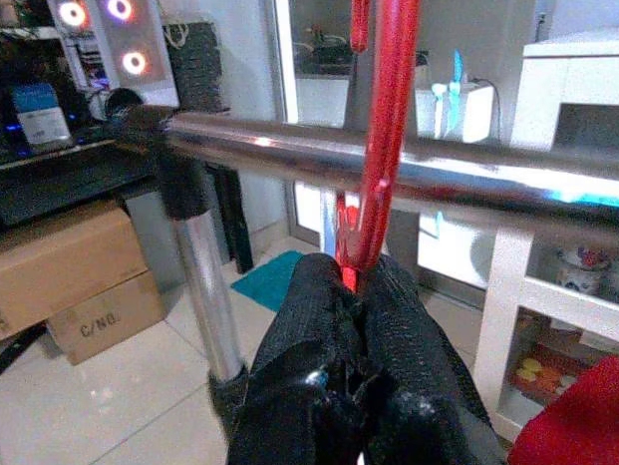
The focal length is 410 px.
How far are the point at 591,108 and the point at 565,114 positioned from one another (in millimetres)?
32

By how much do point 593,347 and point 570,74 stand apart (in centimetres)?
55.9

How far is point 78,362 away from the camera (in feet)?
4.24

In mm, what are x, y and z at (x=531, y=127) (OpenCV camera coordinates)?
(345, -164, 614)

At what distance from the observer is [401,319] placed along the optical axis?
0.227 feet

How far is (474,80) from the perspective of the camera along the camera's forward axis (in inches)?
43.18

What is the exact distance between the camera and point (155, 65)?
1.17 meters

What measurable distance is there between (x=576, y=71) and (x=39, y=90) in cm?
129.1

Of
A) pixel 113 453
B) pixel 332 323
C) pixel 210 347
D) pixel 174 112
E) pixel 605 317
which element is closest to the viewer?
pixel 332 323

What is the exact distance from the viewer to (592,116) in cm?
55.5

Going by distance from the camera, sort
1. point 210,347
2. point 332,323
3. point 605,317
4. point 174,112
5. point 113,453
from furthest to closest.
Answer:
point 113,453, point 605,317, point 210,347, point 174,112, point 332,323

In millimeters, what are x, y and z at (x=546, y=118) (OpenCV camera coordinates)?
(356, -172, 594)

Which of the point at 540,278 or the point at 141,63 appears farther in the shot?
the point at 141,63

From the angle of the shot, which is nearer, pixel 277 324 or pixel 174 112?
pixel 277 324

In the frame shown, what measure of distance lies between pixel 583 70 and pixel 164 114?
58.7 cm

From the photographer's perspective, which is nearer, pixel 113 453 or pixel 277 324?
pixel 277 324

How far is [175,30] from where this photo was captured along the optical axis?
1190 mm

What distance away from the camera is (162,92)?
1204 mm

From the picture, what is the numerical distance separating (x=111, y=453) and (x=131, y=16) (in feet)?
3.74

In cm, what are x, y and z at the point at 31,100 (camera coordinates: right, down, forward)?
(-78.6, -37.4, 112.8)

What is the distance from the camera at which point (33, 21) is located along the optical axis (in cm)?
120.0

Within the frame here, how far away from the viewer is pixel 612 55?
51.2 centimetres

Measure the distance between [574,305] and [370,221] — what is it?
31.14 inches
